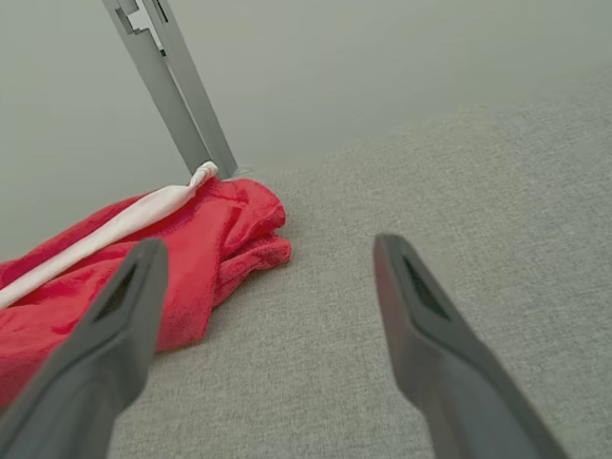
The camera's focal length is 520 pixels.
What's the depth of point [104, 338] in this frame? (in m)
0.079 metres.

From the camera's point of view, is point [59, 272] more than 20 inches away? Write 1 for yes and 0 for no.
0

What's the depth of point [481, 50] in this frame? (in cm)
68.7 centimetres.

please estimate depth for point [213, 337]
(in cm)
28.2 centimetres.

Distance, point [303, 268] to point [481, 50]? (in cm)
51.0 centimetres.

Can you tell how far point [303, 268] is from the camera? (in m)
0.309 metres.

